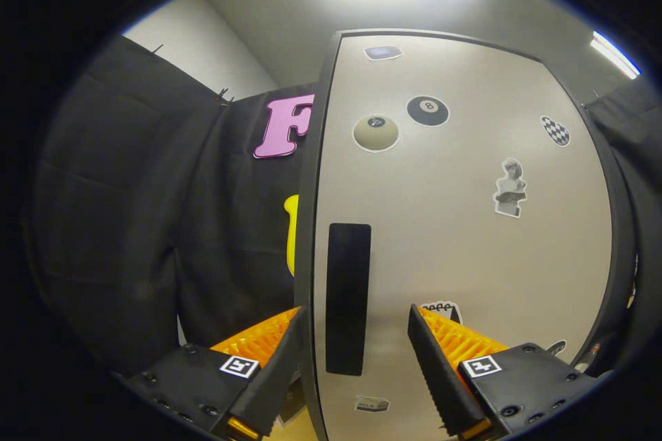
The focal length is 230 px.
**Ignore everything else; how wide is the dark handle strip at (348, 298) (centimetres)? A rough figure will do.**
3 centimetres

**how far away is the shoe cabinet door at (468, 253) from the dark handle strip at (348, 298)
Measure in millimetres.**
104 millimetres

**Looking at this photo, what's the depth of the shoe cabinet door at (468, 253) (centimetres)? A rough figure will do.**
17 centimetres

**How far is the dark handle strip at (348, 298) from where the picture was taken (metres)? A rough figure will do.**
0.16 metres

